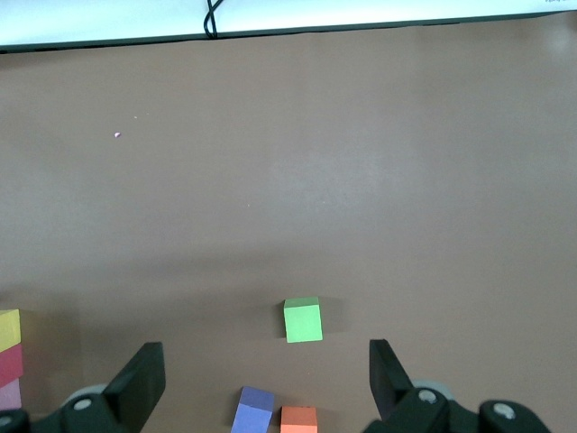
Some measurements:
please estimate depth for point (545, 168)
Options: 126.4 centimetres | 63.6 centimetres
63.6 centimetres
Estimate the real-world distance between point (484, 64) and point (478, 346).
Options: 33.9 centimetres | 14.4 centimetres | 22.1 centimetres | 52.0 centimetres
52.0 centimetres
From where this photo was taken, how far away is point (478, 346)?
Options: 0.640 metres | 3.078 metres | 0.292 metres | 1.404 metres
0.640 metres
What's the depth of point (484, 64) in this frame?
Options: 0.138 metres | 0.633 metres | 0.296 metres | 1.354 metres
0.633 metres
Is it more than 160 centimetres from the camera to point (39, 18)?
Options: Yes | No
No
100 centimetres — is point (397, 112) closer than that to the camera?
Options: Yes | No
Yes
